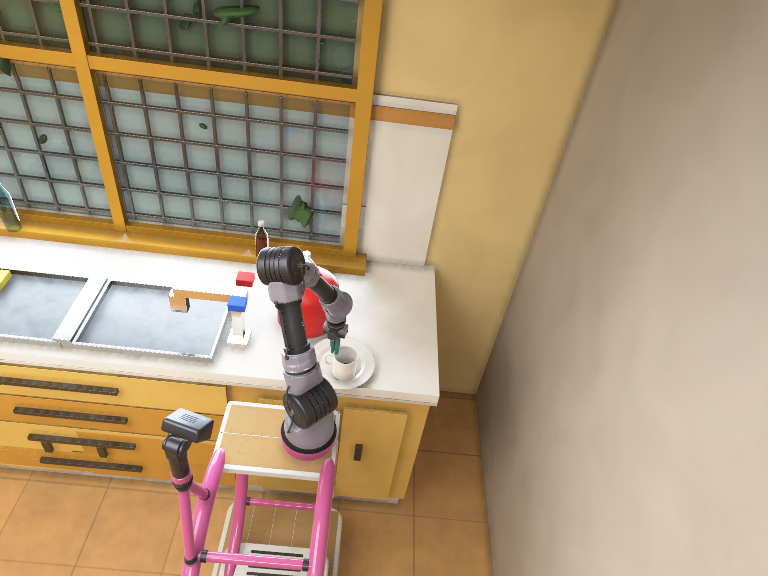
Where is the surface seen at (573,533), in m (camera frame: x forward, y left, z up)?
(1.823, -0.589, -0.763)

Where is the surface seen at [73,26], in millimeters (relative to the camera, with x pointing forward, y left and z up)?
(2014, 1067, 898)

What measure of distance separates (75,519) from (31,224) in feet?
4.332

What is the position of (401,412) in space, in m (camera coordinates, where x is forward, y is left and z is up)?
(2.284, -0.068, -0.485)

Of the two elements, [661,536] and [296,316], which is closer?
[661,536]

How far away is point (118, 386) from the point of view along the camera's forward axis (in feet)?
7.297

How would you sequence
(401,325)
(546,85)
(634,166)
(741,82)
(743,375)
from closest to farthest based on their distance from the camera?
(743,375) < (741,82) < (634,166) < (546,85) < (401,325)

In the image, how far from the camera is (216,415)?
233.0 centimetres

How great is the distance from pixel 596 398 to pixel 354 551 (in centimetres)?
145.1

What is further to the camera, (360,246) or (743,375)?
(360,246)

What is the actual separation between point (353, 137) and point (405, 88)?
0.269 meters

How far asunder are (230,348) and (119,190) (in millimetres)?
873

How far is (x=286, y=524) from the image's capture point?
2506mm

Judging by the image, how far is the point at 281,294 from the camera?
1604mm

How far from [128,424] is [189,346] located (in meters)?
0.492

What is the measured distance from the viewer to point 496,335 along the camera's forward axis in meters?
3.042

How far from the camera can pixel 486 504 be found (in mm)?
2882

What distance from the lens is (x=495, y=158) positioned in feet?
7.711

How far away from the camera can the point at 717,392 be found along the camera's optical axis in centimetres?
119.7

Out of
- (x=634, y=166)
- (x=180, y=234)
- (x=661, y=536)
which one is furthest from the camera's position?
(x=180, y=234)

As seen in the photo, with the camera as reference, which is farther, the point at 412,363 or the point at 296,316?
the point at 412,363

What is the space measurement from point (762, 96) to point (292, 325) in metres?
1.218

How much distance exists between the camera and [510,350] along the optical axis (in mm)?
2757
